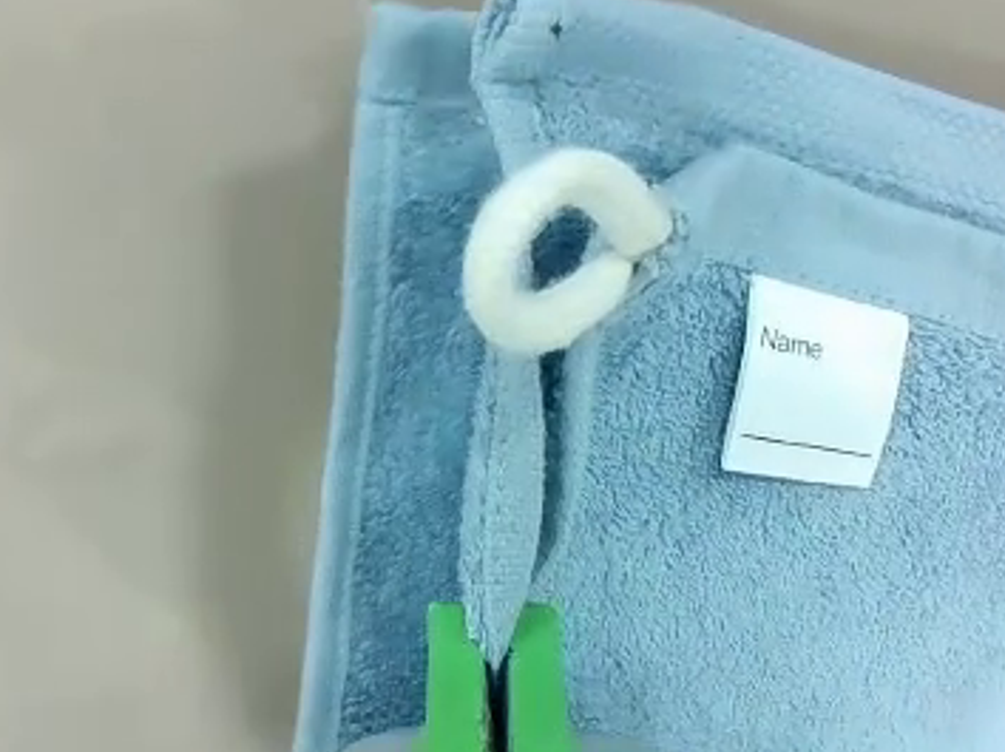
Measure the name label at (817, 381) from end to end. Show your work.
Physical size ≈ 3.1 cm
Endpoints: (802, 480), (831, 295)
Size in pixels = √((831 - 802)² + (480 - 295)²) = 187 px
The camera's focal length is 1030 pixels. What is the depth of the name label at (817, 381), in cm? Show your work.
Depth = focal length × physical size / size in pixels = 1030 × 3.1 / 187 = 17.1 cm
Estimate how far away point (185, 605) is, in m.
0.20
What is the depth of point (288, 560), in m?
0.20
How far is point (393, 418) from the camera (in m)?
0.16
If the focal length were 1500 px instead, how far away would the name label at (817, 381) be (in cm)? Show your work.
Depth = focal length × physical size / size in pixels = 1500 × 3.1 / 187 = 24.9 cm
